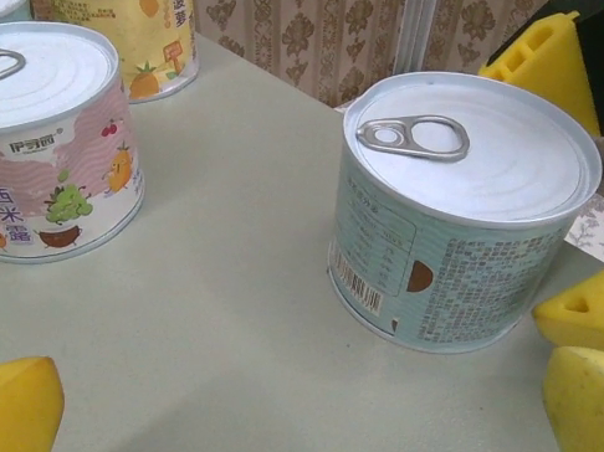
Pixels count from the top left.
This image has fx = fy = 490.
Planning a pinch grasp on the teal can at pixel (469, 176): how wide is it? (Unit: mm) 69
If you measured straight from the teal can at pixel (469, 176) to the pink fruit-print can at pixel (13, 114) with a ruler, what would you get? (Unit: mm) 140
